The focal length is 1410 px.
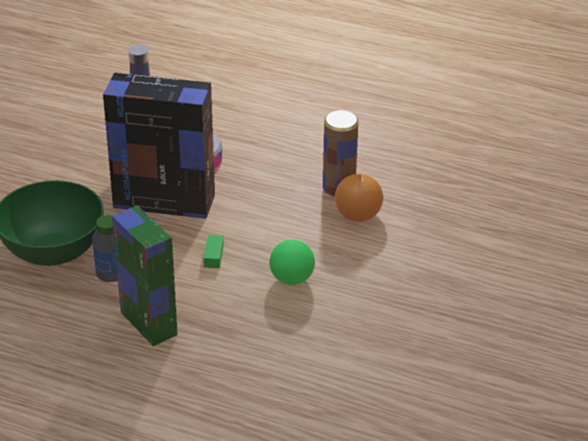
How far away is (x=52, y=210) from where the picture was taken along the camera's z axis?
2.144m

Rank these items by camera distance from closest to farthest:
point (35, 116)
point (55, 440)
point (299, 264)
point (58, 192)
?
point (55, 440) → point (299, 264) → point (58, 192) → point (35, 116)

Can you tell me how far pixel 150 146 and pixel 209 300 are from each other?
25.7cm

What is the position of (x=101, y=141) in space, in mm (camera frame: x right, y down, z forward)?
(-319, -132, 2332)

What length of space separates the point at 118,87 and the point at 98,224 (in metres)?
0.213

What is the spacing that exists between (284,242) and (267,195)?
206mm

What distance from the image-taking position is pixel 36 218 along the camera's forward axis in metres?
2.137

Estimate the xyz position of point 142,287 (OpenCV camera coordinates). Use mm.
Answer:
(-203, 90, 1895)

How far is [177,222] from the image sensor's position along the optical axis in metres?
2.163

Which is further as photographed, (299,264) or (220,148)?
(220,148)

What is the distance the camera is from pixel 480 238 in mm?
2139

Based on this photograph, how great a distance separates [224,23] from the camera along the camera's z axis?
103.66 inches

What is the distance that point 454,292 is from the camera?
80.35 inches

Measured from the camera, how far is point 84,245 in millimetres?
2041

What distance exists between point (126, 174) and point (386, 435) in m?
0.605

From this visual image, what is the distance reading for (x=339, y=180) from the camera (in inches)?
86.21

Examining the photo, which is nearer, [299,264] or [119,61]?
[299,264]
